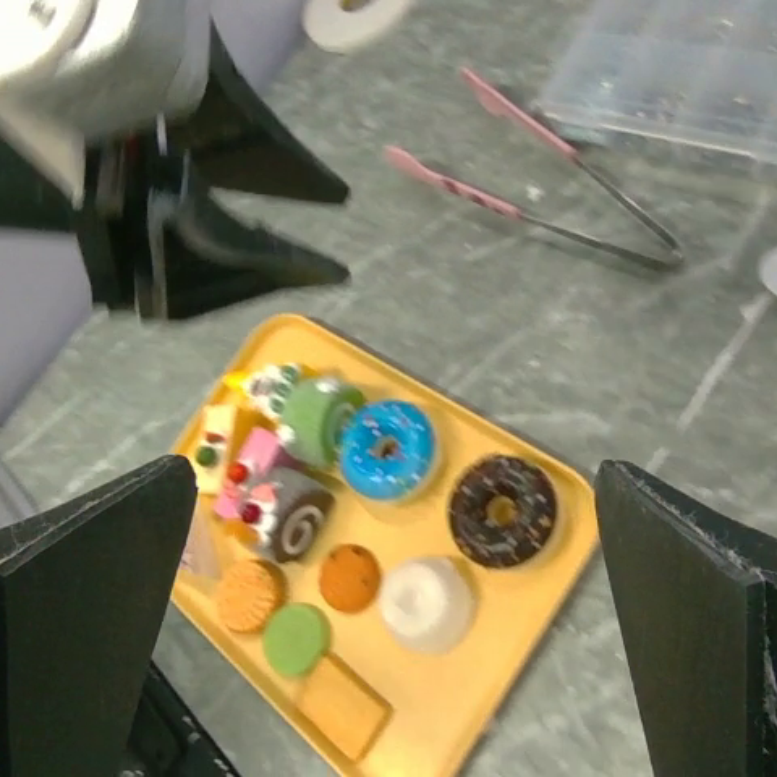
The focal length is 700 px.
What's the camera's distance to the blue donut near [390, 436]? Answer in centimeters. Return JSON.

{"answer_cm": 45.9}

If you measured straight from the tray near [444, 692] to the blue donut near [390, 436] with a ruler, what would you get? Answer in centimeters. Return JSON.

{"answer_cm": 15.7}

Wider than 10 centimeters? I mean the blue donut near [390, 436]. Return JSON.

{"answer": false}

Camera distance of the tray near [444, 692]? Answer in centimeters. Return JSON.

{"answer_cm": 40.7}

